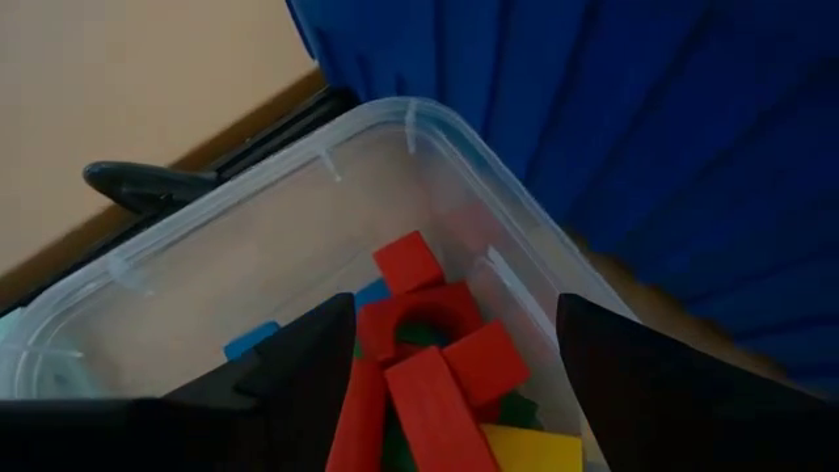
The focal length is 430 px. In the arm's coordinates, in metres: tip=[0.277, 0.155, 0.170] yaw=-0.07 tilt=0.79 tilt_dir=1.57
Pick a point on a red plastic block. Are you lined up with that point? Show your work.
Red plastic block: pixel (447, 441)
Where the gripper would land if it went straight down: (459, 370)
Error right in the image ≈ -0.007 m
Error up in the image ≈ -0.031 m
Image right, in the arm's axes = (cos(yaw), sin(yaw)) = (cos(-0.07), sin(-0.07)) = (0.998, -0.070)
Image up, in the arm's axes = (-sin(yaw), cos(yaw)) = (0.070, 0.998)
Move = error right × image right + error up × image up = -0.007 × (0.998, -0.070) + (-0.031) × (0.070, 0.998) = (-0.009, -0.030) m
Target = tip + move = (0.277, 0.155) + (-0.009, -0.030) = (0.268, 0.125) m
Distance to move = √((-0.009)² + (-0.030)²) = 0.031 m
Lined up (within 0.02 m)? 0.031 ≥ 0.02, so no
